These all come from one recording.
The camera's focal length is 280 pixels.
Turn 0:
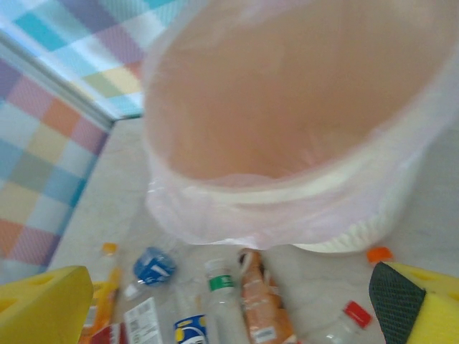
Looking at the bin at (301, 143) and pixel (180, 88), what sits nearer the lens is pixel (180, 88).
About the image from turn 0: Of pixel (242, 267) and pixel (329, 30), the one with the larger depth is pixel (242, 267).
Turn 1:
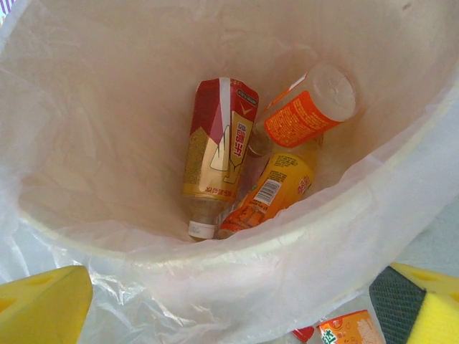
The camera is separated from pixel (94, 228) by 11.7 centimetres.
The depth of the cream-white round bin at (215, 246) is 8.8 centimetres.
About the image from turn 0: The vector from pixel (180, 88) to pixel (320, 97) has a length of 21.4 centimetres.
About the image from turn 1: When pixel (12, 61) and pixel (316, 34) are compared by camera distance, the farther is pixel (316, 34).
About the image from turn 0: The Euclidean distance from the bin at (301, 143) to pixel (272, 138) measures 6.1 centimetres.
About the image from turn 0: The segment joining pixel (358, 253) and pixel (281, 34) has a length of 30.9 centimetres.
